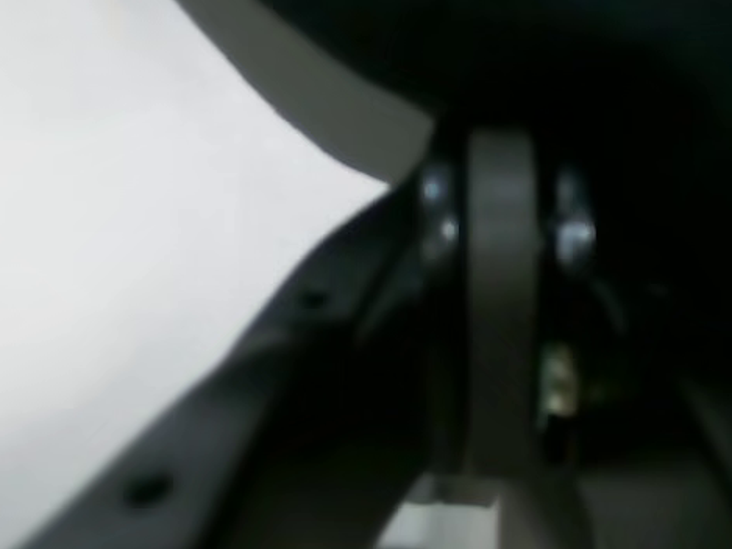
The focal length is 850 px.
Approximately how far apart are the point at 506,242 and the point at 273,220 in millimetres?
42

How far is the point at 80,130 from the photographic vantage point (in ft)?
0.403

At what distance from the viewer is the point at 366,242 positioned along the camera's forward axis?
0.098 meters

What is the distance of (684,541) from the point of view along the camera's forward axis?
7.0cm

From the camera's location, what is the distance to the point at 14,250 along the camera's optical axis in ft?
0.406

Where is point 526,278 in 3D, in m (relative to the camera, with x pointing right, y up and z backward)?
(0.018, 0.000, -0.093)

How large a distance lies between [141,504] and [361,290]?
32mm

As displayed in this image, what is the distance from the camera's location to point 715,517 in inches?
2.55

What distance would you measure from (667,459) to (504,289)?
0.027 metres

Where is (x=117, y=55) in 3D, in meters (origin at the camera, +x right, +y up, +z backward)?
(-0.034, 0.031, -0.122)

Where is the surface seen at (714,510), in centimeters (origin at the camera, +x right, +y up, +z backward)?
(2.7, -1.8, -6.5)

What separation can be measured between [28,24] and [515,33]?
0.222 ft

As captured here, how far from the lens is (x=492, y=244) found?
0.093 metres

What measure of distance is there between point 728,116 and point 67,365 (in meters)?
0.099

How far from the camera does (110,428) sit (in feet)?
0.409

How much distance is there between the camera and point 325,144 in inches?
4.82

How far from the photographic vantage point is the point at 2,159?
0.404ft
